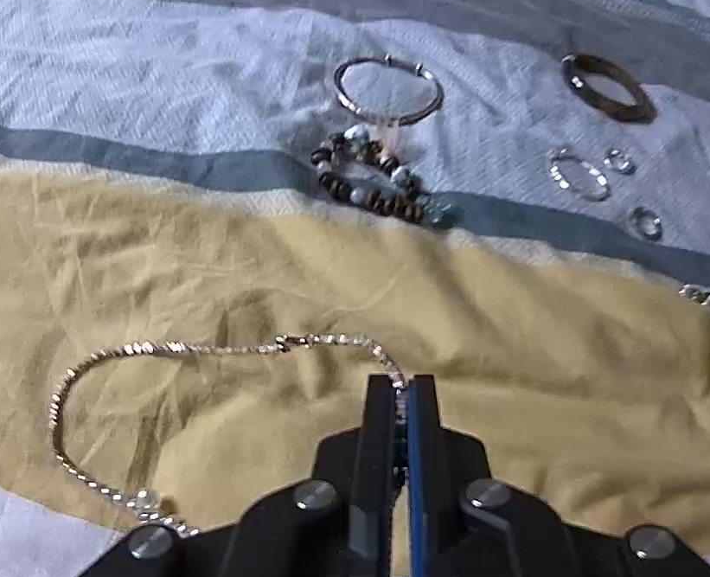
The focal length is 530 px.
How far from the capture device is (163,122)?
282mm

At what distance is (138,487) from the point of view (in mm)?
178

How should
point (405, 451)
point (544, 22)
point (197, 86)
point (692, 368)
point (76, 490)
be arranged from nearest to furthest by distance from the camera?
point (405, 451), point (76, 490), point (692, 368), point (197, 86), point (544, 22)

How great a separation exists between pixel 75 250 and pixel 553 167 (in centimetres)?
26.3

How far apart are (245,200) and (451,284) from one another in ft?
0.354

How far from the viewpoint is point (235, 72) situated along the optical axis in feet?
1.028

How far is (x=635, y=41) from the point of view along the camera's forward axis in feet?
1.355

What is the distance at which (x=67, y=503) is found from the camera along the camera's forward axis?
169 mm

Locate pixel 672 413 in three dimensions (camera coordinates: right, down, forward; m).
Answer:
(0.141, 0.059, 0.205)

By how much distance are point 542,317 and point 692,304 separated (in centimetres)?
9.7

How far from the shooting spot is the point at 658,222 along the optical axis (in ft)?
0.921

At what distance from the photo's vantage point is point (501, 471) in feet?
0.618

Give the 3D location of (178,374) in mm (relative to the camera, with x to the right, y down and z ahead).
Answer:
(-70, 35, 202)

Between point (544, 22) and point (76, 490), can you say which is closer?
point (76, 490)

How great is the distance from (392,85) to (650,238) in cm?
18.6

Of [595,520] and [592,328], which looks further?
[592,328]

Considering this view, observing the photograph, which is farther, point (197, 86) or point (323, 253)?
point (197, 86)

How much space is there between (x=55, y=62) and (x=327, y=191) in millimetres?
233

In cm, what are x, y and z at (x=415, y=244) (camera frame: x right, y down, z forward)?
(2.8, -2.0, 24.6)

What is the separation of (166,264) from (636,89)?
0.368m

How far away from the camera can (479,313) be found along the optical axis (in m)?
0.227

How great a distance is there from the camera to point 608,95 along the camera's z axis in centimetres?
35.1

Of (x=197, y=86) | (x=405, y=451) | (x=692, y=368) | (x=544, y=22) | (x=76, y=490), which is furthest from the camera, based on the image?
(x=544, y=22)
